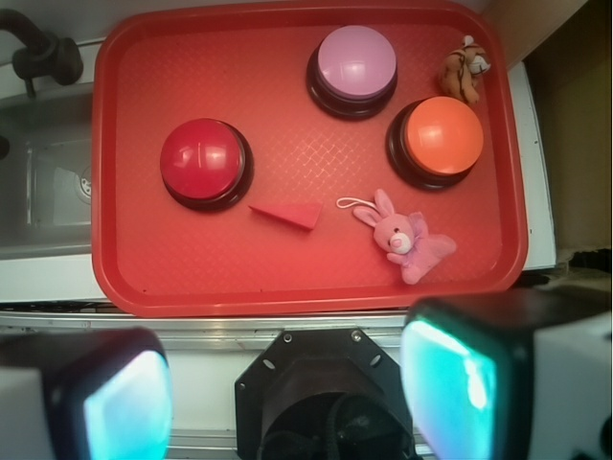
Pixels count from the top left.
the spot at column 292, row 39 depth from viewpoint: 31.5 cm
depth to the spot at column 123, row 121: 31.0 cm
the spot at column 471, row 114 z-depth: 27.8 cm
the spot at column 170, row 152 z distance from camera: 26.9 cm
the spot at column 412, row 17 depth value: 31.3 cm
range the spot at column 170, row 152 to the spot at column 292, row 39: 17.3 cm
